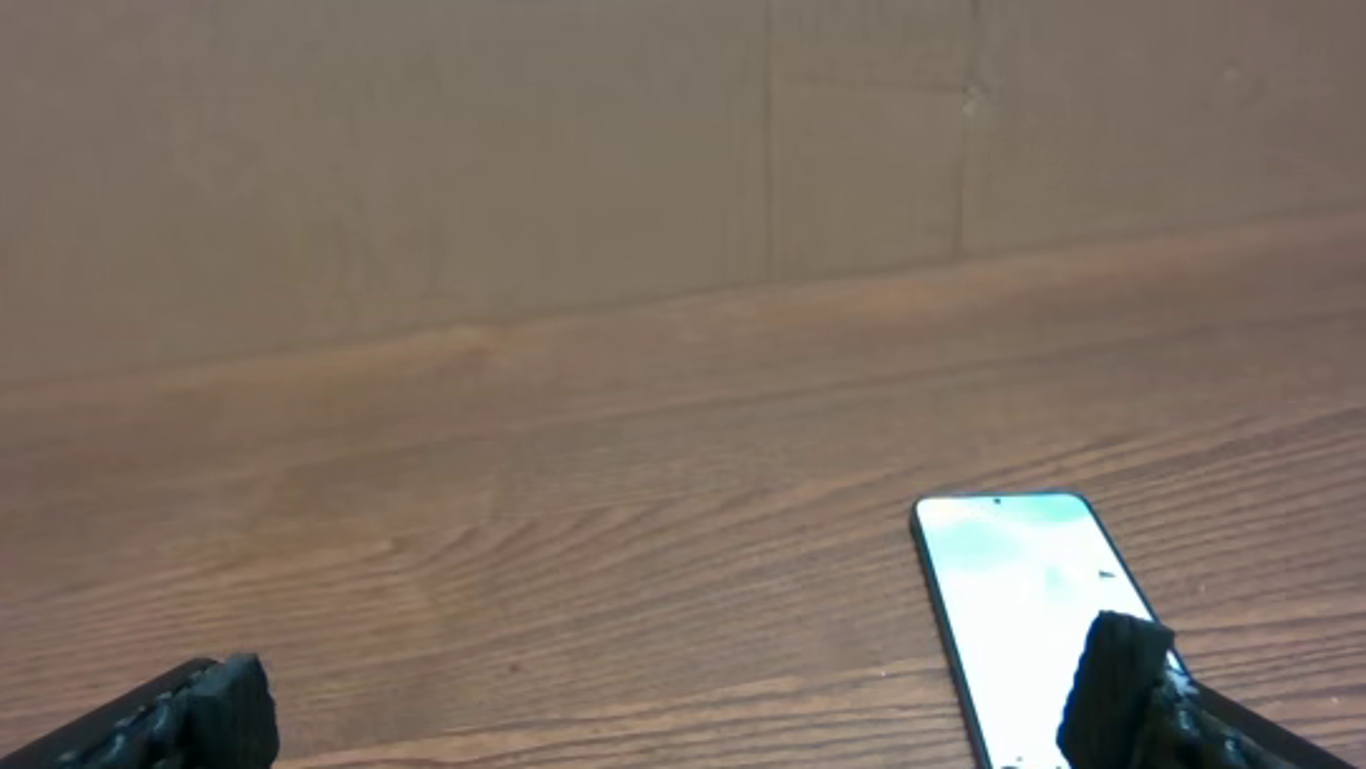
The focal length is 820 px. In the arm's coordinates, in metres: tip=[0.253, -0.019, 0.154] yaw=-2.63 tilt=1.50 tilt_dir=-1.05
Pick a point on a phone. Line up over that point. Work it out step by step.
Phone: at (1029, 573)
Where the gripper would land: below the image
Error right in the image ≈ 0.145 m
Error up in the image ≈ 0.188 m
Image right, in the arm's axes = (cos(yaw), sin(yaw)) = (cos(-2.63), sin(-2.63)) = (-0.872, -0.490)
Image up, in the arm's axes = (-sin(yaw), cos(yaw)) = (0.490, -0.872)
Move = error right · image right + error up · image up = 0.145 · (-0.872, -0.490) + 0.188 · (0.490, -0.872) = (-0.034, -0.235) m
New position = tip + move = (0.253, -0.019) + (-0.034, -0.235) = (0.219, -0.254) m
Length of the move = √((-0.034)² + (-0.235)²) = 0.237 m
Lined up before the move (within 0.02 m)? 0.237 ≥ 0.02, so no
